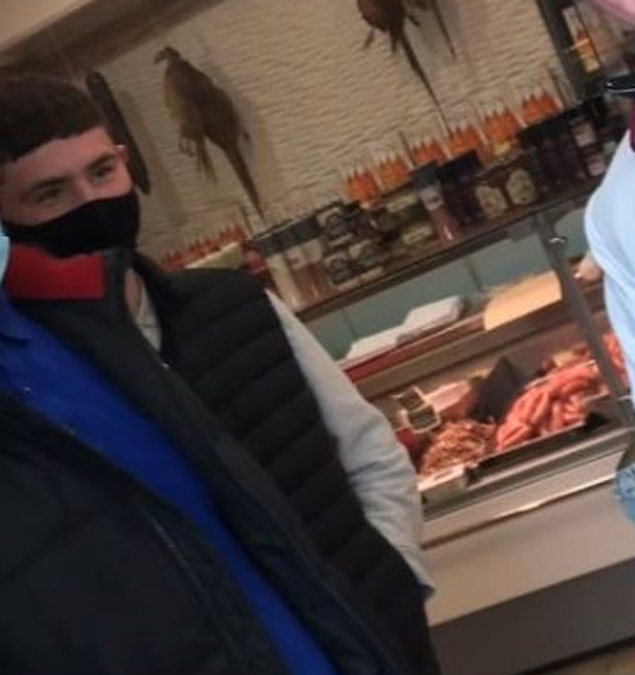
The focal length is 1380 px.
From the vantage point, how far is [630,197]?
1.40m

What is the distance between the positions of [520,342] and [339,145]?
2610mm

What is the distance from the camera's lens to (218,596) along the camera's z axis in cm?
171

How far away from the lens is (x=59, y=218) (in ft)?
7.37

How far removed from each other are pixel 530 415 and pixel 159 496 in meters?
2.87

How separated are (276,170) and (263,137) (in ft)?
0.61

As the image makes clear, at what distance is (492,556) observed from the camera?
178 inches

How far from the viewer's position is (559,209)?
4.17 m

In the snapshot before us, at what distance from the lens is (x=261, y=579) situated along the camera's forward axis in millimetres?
1887

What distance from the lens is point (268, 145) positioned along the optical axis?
23.3 ft

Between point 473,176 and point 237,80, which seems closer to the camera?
point 473,176

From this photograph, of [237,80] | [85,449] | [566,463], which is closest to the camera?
[85,449]

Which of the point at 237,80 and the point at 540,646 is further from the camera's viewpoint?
the point at 237,80

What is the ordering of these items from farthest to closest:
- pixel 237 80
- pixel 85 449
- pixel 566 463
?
pixel 237 80, pixel 566 463, pixel 85 449

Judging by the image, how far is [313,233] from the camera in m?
5.12

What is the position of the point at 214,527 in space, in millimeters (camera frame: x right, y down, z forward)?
(-137, 253, 1866)

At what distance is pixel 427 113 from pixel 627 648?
302cm

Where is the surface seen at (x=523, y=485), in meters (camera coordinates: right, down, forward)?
(0.65, 0.47, 4.40)

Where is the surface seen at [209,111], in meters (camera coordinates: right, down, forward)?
(-0.55, -1.14, 6.97)

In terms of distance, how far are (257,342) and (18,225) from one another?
434 millimetres

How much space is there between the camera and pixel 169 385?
1.89 meters

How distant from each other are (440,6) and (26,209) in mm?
4730
